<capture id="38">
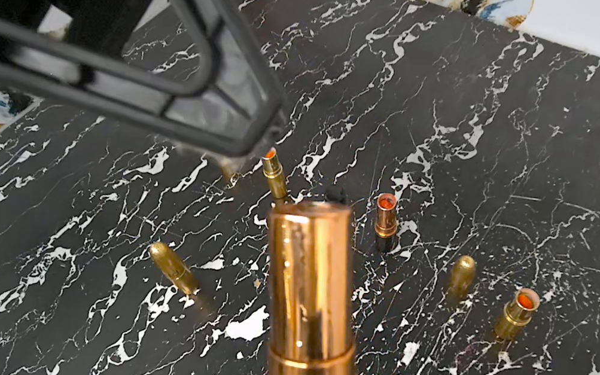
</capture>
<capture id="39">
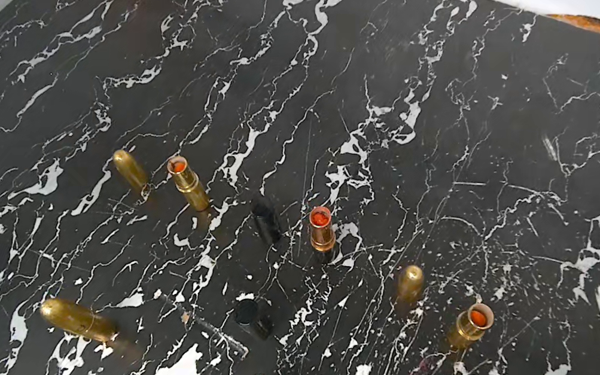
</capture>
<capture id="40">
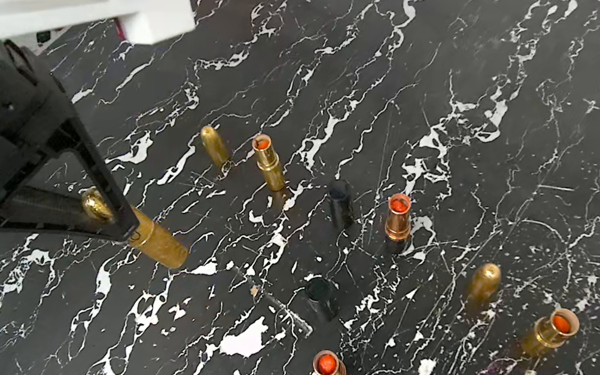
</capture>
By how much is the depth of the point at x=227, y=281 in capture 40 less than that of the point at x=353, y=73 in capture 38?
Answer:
0.182 m
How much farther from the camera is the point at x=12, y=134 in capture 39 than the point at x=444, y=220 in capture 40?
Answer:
0.105 m
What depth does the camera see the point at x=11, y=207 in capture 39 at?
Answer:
approx. 0.404 m
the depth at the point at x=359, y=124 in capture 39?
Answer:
approx. 0.408 m
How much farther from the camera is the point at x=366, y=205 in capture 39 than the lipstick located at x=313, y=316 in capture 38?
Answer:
0.295 m
